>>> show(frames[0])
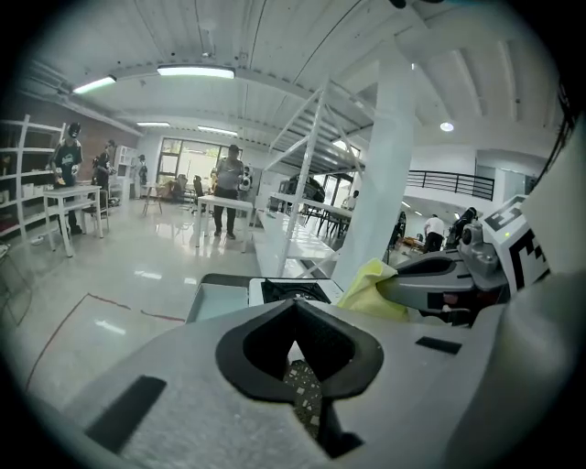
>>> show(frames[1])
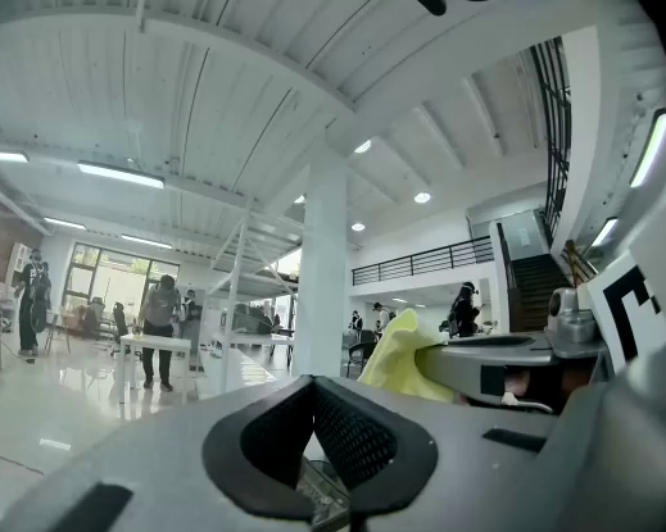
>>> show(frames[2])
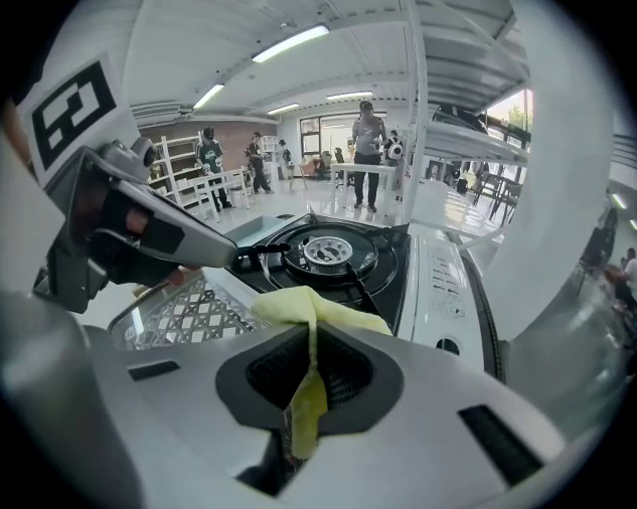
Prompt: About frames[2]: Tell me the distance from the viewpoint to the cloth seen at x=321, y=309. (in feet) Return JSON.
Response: {"value_ft": 0.4}

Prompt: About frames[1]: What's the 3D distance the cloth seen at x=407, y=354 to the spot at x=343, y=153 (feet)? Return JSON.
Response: {"value_ft": 6.4}

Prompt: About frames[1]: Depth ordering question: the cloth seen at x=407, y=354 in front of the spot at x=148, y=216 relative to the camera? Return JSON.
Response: {"value": true}

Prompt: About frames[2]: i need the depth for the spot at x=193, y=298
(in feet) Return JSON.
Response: {"value_ft": 0.8}

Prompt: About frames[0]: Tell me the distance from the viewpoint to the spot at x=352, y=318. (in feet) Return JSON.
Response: {"value_ft": 0.2}

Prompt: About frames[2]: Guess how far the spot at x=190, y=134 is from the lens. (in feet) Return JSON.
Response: {"value_ft": 8.7}

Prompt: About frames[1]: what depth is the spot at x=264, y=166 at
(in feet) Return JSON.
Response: {"value_ft": 7.1}

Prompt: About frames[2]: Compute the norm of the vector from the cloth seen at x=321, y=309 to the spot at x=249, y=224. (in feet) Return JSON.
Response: {"value_ft": 1.3}

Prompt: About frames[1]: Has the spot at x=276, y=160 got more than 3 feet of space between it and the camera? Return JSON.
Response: {"value": true}

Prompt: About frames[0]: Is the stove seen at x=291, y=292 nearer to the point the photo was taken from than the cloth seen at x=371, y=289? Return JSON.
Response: {"value": false}

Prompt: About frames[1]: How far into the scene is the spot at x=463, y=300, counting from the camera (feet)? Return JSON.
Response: {"value_ft": 9.3}

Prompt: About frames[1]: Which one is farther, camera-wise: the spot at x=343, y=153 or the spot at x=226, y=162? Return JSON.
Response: {"value": "spot at x=226, y=162"}

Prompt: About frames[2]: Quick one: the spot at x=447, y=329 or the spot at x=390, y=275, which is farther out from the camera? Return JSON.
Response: {"value": "spot at x=390, y=275"}

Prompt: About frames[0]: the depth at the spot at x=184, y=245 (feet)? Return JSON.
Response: {"value_ft": 5.9}

